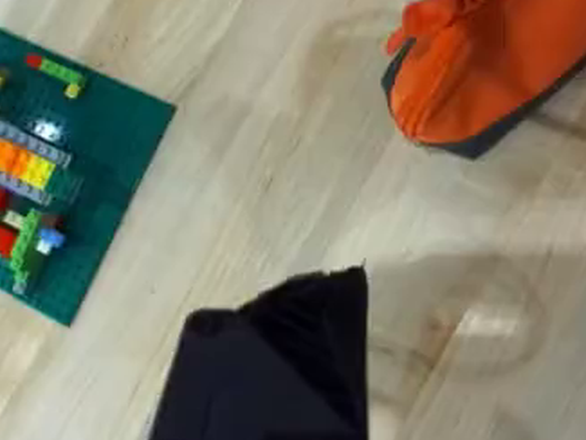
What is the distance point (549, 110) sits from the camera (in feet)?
1.220

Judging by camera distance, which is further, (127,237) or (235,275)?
(127,237)

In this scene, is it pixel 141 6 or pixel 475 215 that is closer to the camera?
pixel 475 215

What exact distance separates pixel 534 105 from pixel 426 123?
0.075 m

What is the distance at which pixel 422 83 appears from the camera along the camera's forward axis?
32.0 centimetres

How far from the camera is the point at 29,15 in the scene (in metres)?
0.501

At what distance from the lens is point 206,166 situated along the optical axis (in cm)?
43.7

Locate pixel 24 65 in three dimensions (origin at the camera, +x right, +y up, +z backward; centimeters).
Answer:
(-18.7, 10.8, -49.0)

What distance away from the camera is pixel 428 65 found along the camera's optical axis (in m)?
0.314

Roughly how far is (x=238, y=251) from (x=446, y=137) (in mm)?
150

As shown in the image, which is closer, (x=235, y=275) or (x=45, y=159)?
(x=45, y=159)

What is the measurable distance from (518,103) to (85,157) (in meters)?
0.285

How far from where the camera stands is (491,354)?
361mm

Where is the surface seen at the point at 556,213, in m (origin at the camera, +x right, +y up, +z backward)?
(0.151, 0.004, -0.361)

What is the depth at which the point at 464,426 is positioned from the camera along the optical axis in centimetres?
36.0

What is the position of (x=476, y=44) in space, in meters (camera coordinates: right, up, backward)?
(0.088, 0.084, -0.307)

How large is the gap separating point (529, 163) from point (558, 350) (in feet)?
0.356

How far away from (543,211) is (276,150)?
6.65 inches

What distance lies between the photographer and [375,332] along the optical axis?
38.4cm

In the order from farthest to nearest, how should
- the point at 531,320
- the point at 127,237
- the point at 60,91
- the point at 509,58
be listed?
the point at 60,91, the point at 127,237, the point at 531,320, the point at 509,58

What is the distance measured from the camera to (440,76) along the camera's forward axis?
313mm

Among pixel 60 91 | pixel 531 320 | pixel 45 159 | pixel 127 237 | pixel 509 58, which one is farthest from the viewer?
pixel 60 91

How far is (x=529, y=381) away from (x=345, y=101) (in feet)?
0.659
